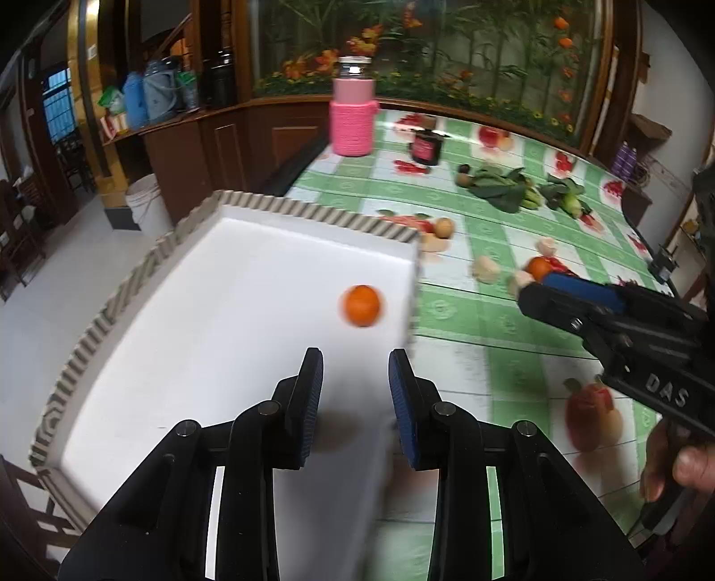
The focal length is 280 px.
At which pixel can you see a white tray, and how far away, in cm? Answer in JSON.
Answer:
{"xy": [313, 210], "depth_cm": 25.7}

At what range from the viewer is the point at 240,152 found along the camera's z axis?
1212mm

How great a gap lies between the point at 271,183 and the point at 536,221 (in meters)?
0.41

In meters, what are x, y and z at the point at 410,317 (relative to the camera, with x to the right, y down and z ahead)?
(0.039, 0.018, 0.188)

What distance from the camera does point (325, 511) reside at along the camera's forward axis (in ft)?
0.39

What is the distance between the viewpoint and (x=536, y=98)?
2.982 feet

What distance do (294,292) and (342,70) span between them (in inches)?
14.95

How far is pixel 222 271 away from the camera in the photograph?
23.2cm

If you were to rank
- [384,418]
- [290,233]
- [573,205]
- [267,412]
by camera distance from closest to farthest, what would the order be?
[267,412] < [384,418] < [290,233] < [573,205]

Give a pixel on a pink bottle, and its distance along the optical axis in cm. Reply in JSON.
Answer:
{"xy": [353, 116], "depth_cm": 38.9}

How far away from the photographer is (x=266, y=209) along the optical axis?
26.6 centimetres

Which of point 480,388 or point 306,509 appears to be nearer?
point 306,509

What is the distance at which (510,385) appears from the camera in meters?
0.18

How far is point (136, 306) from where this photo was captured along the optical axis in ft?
0.59

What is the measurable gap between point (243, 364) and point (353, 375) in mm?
77

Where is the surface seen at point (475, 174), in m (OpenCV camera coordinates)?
(0.194, -0.188, 0.381)

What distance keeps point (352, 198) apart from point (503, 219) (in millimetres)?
216

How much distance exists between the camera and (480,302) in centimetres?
24.0

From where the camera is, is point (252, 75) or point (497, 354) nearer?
point (497, 354)

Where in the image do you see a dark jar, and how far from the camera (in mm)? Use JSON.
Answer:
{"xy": [427, 148], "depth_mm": 422}
